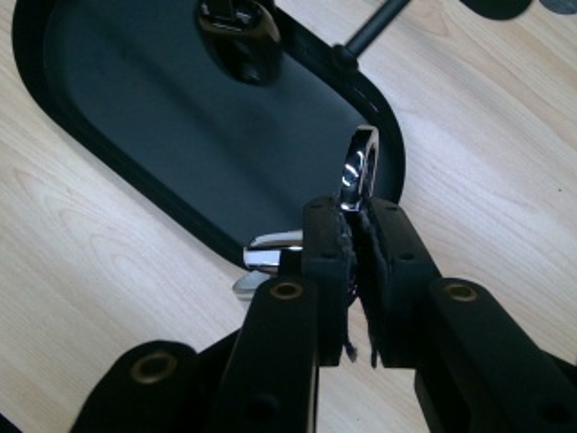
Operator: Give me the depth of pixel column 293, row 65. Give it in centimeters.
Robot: 28.9 centimeters
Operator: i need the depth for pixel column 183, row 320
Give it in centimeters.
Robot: 29.1 centimeters
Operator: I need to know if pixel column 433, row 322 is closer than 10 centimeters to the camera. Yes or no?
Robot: Yes
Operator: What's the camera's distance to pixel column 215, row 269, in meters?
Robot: 0.291 meters
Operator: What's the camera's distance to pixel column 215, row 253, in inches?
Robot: 11.5 inches
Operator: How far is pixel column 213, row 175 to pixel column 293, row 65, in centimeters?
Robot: 10.0 centimeters
